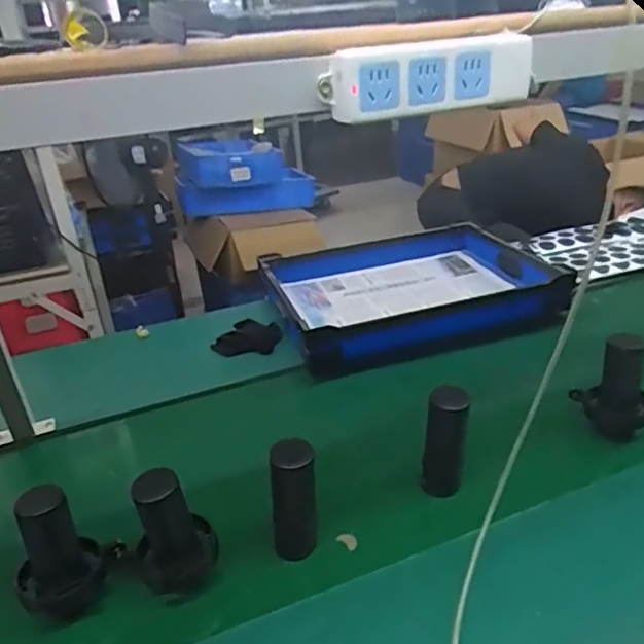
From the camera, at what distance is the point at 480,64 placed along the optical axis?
47.7 centimetres

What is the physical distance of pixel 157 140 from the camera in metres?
2.352

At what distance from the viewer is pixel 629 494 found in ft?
2.649

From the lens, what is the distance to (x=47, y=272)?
178.2 cm

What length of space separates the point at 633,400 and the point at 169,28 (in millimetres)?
831

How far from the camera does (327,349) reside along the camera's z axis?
1130mm

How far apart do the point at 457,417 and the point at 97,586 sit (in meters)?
0.511

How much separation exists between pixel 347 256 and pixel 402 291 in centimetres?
29.3

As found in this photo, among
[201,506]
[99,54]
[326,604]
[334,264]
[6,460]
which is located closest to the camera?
[99,54]

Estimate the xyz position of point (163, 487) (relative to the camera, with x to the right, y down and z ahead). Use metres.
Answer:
(-0.184, 0.191, 0.671)

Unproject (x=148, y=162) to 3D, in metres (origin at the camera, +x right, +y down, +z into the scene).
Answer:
(-0.724, -0.668, 2.423)

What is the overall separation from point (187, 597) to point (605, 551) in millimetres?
534

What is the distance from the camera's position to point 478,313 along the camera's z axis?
1.264m

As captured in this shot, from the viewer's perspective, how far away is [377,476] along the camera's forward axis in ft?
3.046

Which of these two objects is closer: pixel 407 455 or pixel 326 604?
pixel 326 604

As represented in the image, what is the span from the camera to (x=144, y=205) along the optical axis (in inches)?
106.23

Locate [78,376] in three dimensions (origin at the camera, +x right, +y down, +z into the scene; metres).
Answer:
(-0.559, 0.124, 1.334)

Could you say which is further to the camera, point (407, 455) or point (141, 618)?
point (407, 455)

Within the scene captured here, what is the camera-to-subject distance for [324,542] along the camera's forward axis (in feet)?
2.600

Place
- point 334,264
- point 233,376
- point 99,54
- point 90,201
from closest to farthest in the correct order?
point 99,54, point 233,376, point 334,264, point 90,201

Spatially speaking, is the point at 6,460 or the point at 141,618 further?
the point at 6,460

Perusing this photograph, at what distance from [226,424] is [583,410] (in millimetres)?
676

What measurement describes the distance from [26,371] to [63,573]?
2.341 ft
